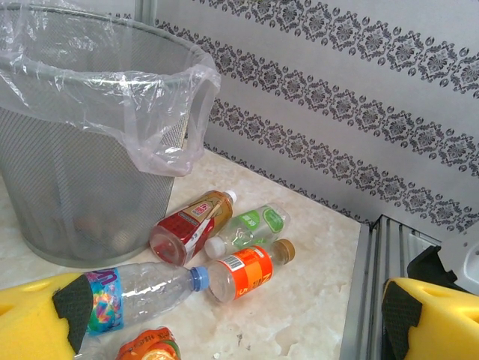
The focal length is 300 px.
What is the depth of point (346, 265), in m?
0.538
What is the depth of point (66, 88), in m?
0.232
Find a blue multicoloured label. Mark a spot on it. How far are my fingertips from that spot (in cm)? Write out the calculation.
Where the fingertips would meet: pixel (237, 290), depth ≈ 9.4 cm
Blue multicoloured label: pixel (107, 313), depth ≈ 30.9 cm
Forward = object depth - fingertip depth = 30.9 - 9.4 = 21.5 cm
Right of the fingertips ≈ -13.6 cm
Down from the fingertips ≈ 10.4 cm
Distance = √(forward² + right² + down²) = √(21.5² + (-13.6)² + 10.4²) = 27.5 cm
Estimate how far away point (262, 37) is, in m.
0.652
